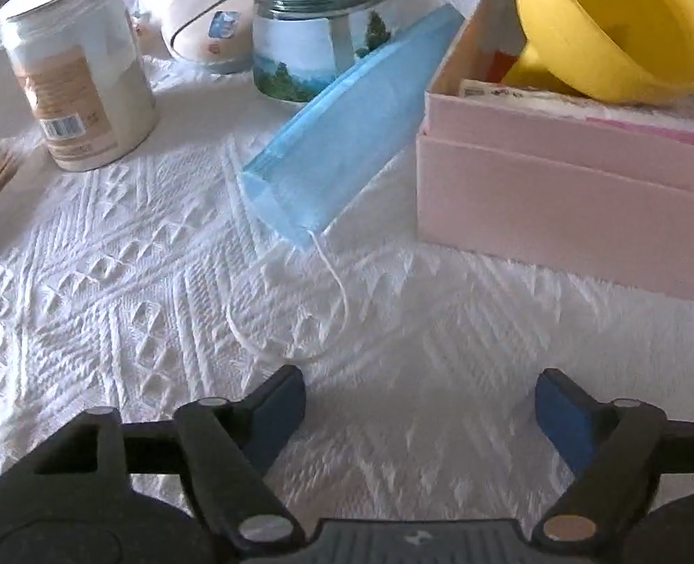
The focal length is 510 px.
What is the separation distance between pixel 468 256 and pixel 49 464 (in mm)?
157

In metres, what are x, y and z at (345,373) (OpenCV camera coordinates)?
(-0.001, 0.029, 0.164)

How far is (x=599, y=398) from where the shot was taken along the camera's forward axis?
5.76 inches

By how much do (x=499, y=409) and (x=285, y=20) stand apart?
0.624 feet

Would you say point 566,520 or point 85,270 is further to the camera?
point 85,270

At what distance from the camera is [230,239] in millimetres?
204

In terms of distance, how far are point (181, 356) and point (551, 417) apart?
0.399 ft

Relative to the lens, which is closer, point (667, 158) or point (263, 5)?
point (667, 158)

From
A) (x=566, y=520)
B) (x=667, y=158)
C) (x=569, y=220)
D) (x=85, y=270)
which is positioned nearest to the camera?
(x=566, y=520)

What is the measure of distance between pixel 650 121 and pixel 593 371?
0.09 meters

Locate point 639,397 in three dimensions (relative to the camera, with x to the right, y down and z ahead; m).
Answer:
(0.092, 0.038, 0.143)

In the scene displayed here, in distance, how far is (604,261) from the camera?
0.17 meters

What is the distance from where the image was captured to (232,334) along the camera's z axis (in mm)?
175

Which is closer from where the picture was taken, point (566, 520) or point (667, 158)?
point (566, 520)

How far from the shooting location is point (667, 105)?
5.92 inches

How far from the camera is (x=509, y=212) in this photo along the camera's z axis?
173 mm

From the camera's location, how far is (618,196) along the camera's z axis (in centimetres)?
15.4

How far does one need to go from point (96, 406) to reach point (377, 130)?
0.517 ft

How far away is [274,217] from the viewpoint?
190 millimetres

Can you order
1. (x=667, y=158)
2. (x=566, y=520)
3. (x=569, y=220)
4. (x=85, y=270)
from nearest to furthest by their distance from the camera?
(x=566, y=520), (x=667, y=158), (x=569, y=220), (x=85, y=270)

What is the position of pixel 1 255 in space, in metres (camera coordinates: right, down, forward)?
(-0.174, -0.011, 0.214)

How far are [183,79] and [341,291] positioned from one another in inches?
8.12

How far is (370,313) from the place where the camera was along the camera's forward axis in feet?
0.58
